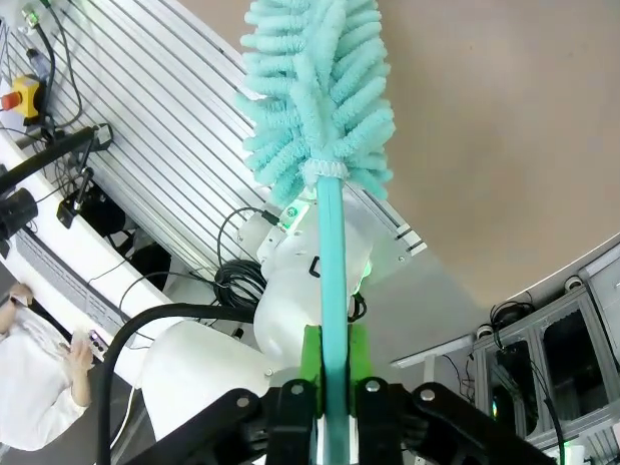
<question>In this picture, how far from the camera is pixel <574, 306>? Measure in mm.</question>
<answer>Maybe 1105mm.</answer>
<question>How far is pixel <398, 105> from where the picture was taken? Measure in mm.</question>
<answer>I'd estimate 343mm.</answer>
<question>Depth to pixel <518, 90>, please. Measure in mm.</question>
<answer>Close to 289mm.</answer>
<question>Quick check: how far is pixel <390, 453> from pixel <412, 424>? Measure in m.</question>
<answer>0.025m or so.</answer>
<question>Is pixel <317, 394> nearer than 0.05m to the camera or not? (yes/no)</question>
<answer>no</answer>
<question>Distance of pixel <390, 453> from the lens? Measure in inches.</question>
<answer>Estimated at 2.9in.</answer>
